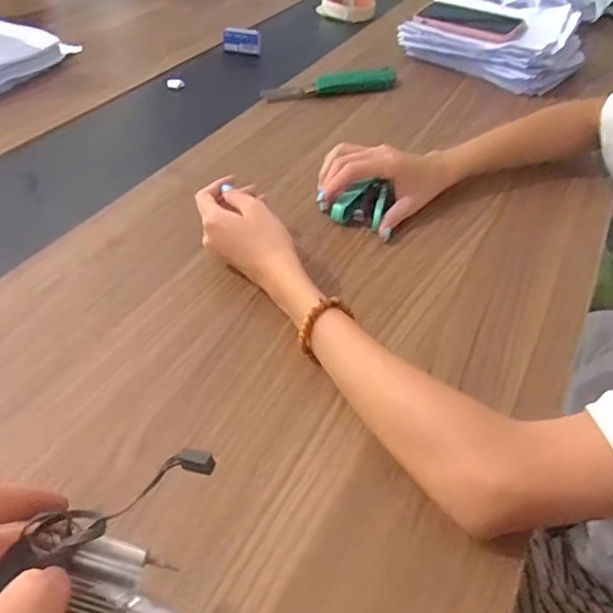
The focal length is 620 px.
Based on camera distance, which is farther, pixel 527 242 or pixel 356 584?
pixel 527 242

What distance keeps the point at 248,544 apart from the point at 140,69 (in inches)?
28.00

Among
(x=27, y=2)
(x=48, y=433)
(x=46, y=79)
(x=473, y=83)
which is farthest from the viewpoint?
(x=27, y=2)

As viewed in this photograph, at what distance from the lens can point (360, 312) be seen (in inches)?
20.15

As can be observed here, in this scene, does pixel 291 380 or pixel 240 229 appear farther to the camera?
pixel 240 229

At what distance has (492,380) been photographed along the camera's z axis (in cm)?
46.8

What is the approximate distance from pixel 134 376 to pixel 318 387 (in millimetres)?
129

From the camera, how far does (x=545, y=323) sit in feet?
1.699

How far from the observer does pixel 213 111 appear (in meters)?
0.858

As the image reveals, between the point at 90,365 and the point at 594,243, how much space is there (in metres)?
0.486

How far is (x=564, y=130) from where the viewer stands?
0.711m

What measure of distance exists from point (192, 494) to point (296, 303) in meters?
0.155

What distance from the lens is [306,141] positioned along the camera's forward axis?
0.730 metres

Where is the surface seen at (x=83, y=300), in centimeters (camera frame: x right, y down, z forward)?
(-17.4, -0.5, 48.1)

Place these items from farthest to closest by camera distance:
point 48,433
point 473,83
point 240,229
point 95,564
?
point 473,83
point 240,229
point 48,433
point 95,564

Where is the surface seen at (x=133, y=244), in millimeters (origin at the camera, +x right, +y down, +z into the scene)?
(-150, -53, 534)

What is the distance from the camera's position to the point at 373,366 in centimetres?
41.0

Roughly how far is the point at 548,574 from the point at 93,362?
46.7 cm

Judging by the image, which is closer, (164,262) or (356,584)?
(356,584)

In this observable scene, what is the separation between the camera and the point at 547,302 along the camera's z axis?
538 millimetres

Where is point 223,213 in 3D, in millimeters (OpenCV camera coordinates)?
(-67, -75, 502)

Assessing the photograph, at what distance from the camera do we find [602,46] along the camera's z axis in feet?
3.983

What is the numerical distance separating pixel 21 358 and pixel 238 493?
0.618ft
